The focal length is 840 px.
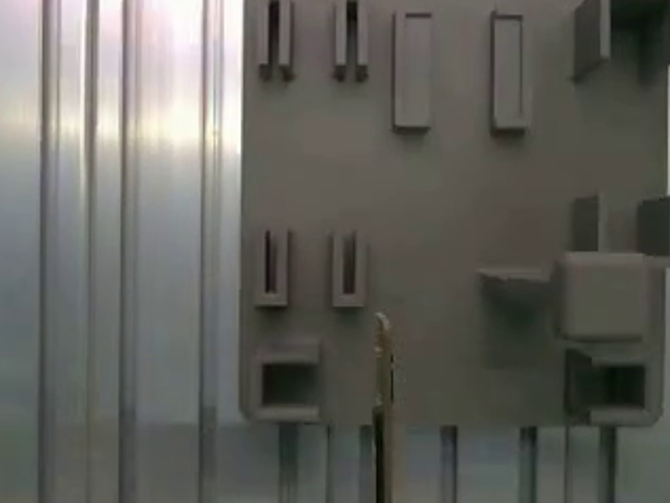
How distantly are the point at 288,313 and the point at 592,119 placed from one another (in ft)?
0.575

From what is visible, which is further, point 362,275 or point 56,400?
point 56,400

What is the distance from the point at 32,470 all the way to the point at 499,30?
0.311 meters

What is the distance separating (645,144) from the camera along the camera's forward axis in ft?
1.341

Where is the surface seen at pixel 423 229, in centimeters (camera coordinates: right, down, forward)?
(4.3, -1.1, 40.7)

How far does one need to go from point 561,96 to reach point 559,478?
0.617 ft

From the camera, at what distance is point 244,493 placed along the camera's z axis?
0.411m

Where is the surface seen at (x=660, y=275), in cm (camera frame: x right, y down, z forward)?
(15.8, 1.2, 40.7)

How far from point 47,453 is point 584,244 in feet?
0.911

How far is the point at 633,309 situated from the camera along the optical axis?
268 mm

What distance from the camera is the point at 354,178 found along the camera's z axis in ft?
1.335

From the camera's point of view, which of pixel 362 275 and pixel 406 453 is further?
pixel 406 453

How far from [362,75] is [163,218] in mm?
119

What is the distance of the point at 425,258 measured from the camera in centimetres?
40.7

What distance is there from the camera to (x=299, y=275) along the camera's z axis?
0.406 m

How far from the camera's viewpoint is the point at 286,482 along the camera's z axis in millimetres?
411

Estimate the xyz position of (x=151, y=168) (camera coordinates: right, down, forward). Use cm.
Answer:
(-9.0, -4.1, 41.3)

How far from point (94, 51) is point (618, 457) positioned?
0.328 metres

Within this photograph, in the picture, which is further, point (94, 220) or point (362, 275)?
point (94, 220)

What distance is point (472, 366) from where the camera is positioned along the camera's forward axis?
0.407 metres

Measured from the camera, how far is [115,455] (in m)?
0.410
